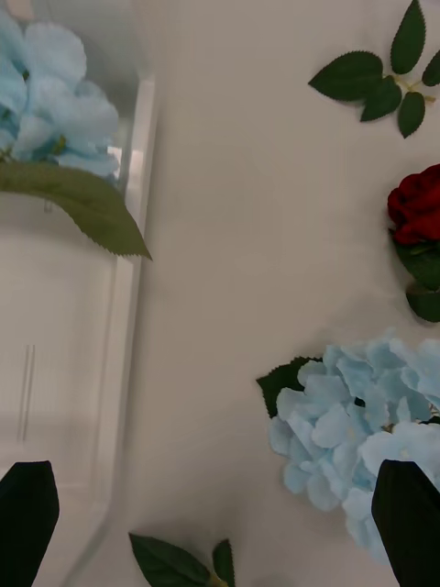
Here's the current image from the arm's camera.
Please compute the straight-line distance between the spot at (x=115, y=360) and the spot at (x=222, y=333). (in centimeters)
9.7cm
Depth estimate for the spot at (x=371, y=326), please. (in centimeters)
35.6cm
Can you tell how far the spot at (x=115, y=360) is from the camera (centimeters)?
26.7cm
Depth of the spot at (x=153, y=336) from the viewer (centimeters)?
30.6cm
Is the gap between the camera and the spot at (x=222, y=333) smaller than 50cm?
Yes
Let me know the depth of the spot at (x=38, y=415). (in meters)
0.273m
